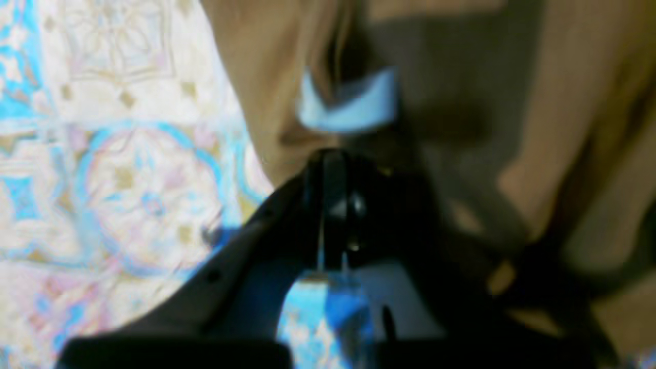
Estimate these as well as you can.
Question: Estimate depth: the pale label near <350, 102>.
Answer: 11 centimetres

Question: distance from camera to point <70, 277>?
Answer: 17 centimetres

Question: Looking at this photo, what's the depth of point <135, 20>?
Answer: 12 centimetres

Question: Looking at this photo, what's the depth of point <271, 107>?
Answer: 12 centimetres

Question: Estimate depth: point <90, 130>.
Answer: 14 centimetres

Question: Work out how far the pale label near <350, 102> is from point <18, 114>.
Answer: 17 centimetres

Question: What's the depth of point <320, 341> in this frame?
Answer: 17 centimetres

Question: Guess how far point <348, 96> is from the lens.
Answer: 11 centimetres

